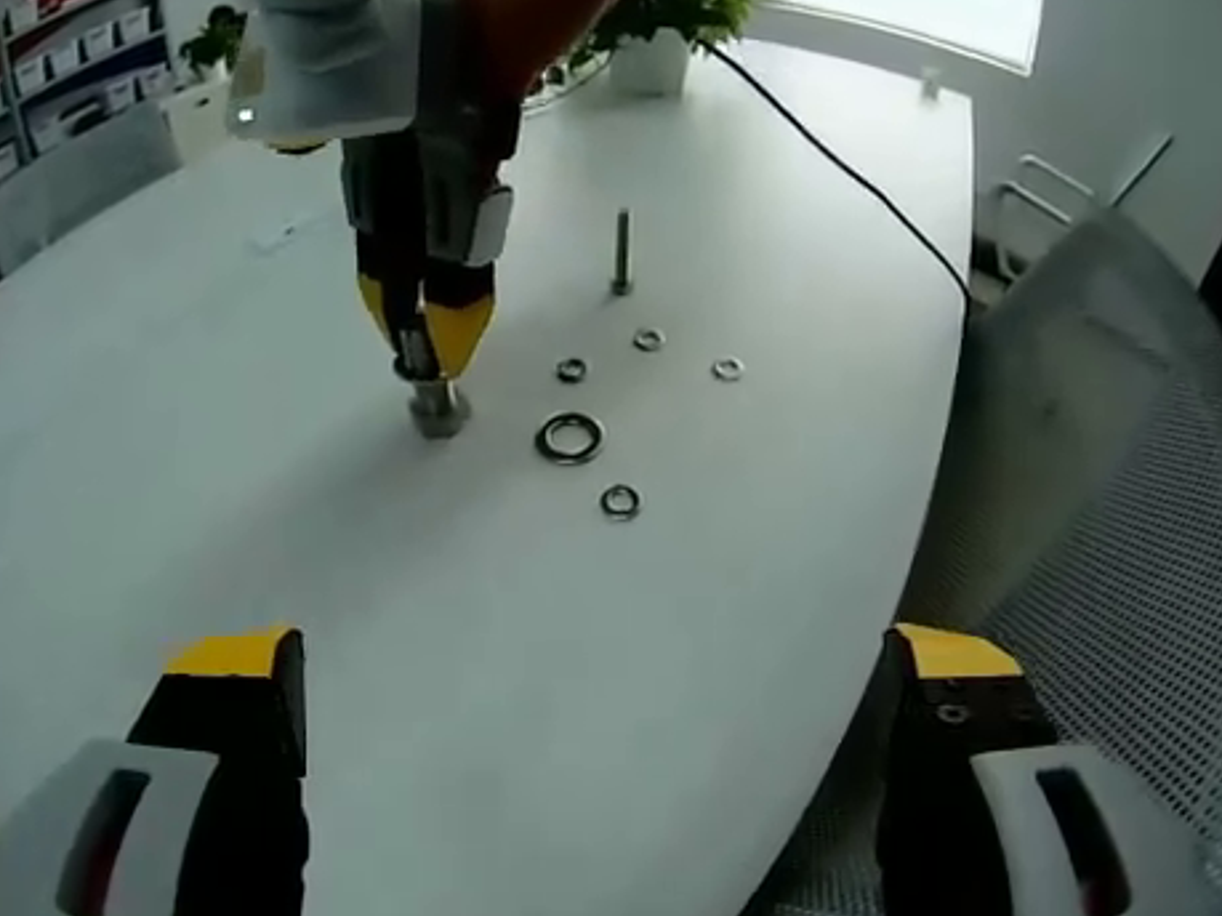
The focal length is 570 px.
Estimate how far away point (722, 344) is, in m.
0.343
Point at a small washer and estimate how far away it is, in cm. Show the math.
Location: (584, 422)
Endpoints: (536, 439), (603, 439)
Span in the image = 603 − 536 = 67 px
Physical span ≈ 3.4 cm
Distance = focal length × physical span / span in the image = 570 × 3.4 / 67 = 28.9 cm
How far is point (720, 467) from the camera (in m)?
0.271
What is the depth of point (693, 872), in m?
0.135
